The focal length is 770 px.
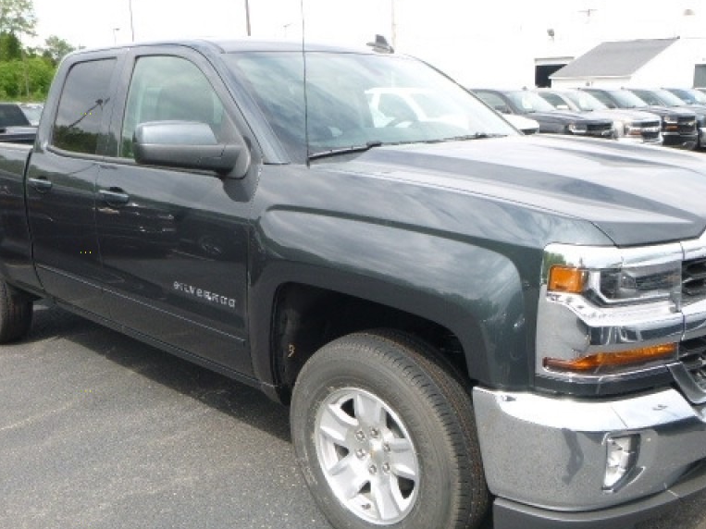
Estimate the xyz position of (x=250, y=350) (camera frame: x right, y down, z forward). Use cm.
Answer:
(-42, 36, 318)

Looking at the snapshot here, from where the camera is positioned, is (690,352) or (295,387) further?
(295,387)

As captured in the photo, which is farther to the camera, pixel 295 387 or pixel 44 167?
pixel 44 167

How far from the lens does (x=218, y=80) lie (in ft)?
11.0

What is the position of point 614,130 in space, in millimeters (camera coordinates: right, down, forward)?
(5461, -2787, 15976)

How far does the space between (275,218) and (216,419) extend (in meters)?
1.55

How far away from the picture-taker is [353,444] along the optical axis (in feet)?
9.25

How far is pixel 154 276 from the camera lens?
3559 millimetres

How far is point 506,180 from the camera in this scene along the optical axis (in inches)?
104

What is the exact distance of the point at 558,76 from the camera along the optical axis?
4666 centimetres

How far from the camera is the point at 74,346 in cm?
530

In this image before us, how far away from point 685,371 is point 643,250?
0.43 m

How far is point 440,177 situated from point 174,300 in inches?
56.4

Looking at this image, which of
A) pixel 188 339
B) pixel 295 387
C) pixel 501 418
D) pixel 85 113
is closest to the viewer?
pixel 501 418

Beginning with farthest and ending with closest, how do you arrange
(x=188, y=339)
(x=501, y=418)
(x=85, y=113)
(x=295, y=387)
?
(x=85, y=113)
(x=188, y=339)
(x=295, y=387)
(x=501, y=418)

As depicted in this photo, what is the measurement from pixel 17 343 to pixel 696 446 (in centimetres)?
460

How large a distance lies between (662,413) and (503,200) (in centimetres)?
79

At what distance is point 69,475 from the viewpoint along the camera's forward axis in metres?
3.50

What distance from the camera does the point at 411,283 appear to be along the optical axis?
2.45m

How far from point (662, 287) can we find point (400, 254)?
0.80 meters

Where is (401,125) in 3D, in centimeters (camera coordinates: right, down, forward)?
(22, -65, 359)

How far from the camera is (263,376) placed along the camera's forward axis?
3176 millimetres

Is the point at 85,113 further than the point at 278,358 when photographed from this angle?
Yes
